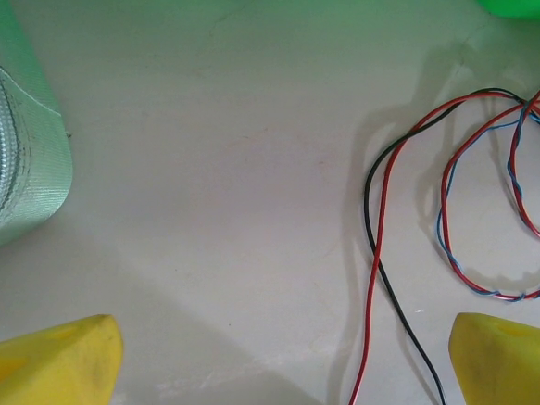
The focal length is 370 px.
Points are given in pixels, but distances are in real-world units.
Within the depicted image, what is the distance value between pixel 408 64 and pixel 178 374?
255 mm

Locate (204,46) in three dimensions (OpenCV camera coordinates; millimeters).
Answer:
(-39, -93, 216)

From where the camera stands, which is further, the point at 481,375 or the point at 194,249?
the point at 194,249

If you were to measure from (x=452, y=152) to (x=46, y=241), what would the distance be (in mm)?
271

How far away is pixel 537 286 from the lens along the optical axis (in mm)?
294

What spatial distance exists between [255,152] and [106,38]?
0.104 meters

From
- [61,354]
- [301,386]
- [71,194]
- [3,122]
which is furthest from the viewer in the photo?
[301,386]

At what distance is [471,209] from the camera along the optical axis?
27.4 cm

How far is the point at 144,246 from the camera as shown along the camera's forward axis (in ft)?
0.681

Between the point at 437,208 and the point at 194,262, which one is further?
the point at 437,208

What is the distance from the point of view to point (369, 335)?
248mm

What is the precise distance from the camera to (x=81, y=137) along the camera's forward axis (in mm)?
198

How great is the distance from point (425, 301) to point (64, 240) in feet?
0.782

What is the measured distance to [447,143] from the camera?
0.267 meters

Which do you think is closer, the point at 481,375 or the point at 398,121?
the point at 481,375

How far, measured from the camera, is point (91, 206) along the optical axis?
200 millimetres

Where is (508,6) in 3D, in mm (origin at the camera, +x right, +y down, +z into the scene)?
(175, -144, 257)

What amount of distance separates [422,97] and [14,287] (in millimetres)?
280

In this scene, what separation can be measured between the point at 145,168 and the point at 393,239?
17.0 cm

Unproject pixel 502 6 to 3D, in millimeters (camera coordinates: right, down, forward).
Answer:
(172, -145, 260)

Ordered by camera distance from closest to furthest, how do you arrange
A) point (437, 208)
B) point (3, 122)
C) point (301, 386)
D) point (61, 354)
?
point (61, 354), point (3, 122), point (301, 386), point (437, 208)

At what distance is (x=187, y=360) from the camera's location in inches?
8.45

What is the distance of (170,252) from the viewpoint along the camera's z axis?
0.212 metres
